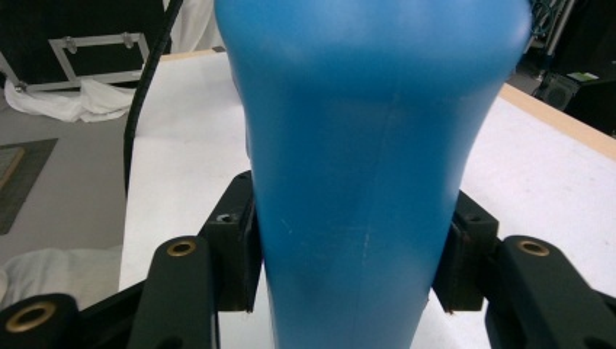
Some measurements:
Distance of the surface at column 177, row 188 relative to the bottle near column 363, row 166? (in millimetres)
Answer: 297 millimetres
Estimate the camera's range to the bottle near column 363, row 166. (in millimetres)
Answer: 54 millimetres
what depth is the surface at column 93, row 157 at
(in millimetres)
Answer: 1455 millimetres
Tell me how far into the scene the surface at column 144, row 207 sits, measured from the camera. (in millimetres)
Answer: 296 millimetres
